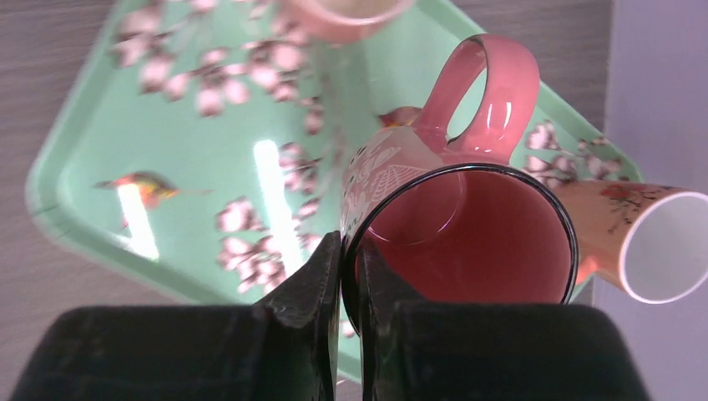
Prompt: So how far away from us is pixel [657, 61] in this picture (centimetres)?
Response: 29.7 cm

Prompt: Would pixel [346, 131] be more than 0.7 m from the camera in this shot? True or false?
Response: False

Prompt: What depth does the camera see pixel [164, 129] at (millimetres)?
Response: 272 mm

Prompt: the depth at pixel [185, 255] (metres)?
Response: 0.298 m

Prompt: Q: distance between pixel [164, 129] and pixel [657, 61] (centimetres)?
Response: 40.1 cm

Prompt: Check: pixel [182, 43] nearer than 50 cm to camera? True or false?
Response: True

